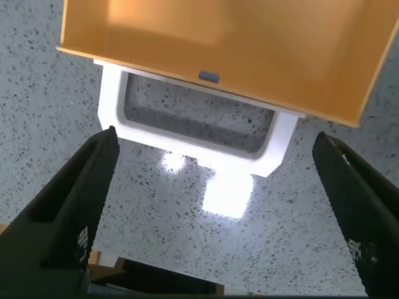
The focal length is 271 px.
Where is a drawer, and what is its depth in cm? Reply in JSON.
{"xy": [247, 42], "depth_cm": 21.5}
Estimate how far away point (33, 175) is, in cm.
26.9
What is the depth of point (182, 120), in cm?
23.8
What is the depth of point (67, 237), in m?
0.076
